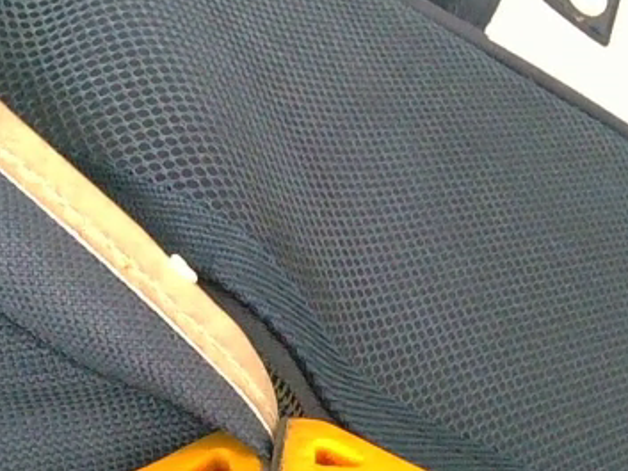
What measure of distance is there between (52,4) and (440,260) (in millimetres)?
77

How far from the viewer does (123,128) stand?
0.102 metres

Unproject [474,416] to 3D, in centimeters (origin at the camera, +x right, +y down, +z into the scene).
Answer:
(2.6, 3.0, 11.6)

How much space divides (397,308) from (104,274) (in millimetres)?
52

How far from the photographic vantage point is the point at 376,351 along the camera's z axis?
0.113 m

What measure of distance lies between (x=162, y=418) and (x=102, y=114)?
0.147 ft

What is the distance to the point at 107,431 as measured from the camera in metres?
0.089

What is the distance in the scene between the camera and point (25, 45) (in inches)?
4.00

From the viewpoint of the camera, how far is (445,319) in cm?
12.0

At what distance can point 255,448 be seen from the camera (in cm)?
8.3

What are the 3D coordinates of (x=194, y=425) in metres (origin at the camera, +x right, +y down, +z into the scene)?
(-0.016, 0.025, 0.092)

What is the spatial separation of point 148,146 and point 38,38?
0.079ft

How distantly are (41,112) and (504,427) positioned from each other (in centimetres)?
8.9

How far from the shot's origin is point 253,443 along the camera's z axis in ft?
0.274

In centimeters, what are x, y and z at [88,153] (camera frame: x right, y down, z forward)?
(-3.3, -1.2, 10.0)

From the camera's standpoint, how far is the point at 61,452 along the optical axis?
0.086 m

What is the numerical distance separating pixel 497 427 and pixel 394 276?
0.098 feet

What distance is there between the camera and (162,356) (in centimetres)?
8.5
